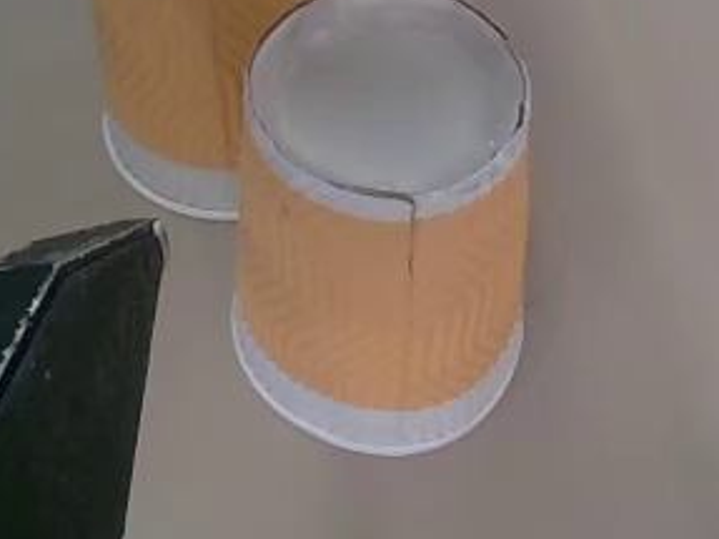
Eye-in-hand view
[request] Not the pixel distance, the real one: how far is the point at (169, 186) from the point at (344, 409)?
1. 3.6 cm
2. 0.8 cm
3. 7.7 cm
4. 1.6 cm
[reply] 3.
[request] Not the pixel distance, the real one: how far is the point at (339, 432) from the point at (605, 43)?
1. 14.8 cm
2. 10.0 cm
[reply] 1.
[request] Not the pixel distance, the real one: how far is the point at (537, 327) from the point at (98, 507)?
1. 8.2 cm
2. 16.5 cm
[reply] 2.
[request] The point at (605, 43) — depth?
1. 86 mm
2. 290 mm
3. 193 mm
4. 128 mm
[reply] 2.
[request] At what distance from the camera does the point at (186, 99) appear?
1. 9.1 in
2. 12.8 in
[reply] 1.
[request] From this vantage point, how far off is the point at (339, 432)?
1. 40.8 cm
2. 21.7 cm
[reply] 2.
